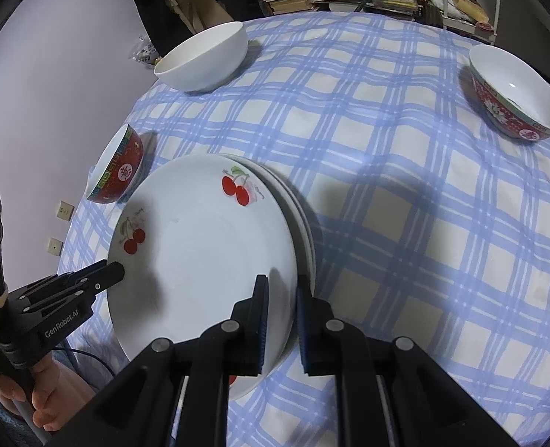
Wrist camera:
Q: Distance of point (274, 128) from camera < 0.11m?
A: no
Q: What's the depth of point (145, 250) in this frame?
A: 0.191m
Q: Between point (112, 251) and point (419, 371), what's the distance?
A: 0.242m
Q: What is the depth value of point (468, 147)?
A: 0.123m
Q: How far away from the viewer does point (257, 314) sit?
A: 0.088m
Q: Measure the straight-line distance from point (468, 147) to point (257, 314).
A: 0.191m
